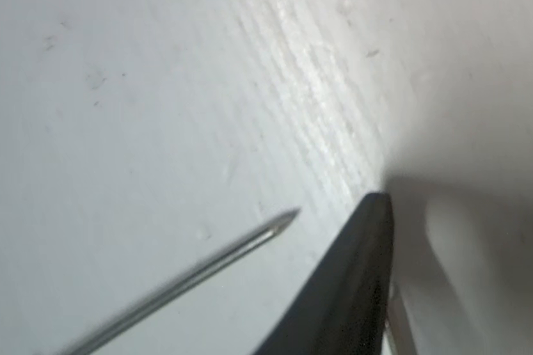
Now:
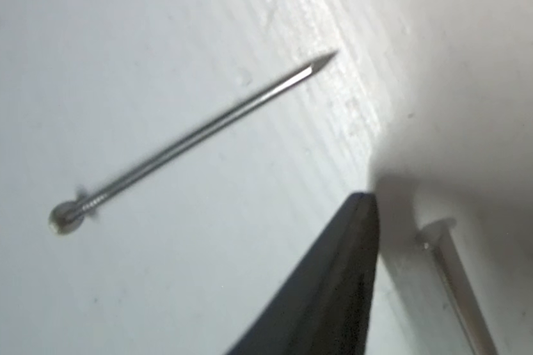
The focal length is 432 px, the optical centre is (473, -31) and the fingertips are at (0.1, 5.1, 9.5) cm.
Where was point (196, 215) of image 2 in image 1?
out of view
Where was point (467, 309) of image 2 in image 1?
out of view
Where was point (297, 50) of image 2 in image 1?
[259, 205]
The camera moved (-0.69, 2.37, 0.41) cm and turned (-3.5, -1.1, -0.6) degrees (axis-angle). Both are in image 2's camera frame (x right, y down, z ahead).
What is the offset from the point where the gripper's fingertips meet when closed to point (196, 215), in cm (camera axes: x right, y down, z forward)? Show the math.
In image 1: out of view, so can't triangulate
Estimated depth ≈ 9.4 cm
Right of the camera ≈ -6.1 cm
Down from the camera ≈ 5.0 cm
Offset = (right, down, depth) − fingertips = (-6.1, 5.0, 9.4) − (0.1, 5.1, 9.5) = (-6.2, -0.1, -0.1) cm
Between the fingers? no
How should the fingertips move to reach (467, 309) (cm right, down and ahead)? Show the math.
In image 1: out of view, so can't triangulate
Estimated depth ≈ 9.3 cm
Right of the camera ≈ -0.1 cm
Down from the camera ≈ 6.8 cm
Offset = (right, down, depth) − fingertips = (-0.1, 6.8, 9.3) − (0.1, 5.1, 9.5) = (-0.2, 1.7, -0.2) cm
Between the fingers? maybe
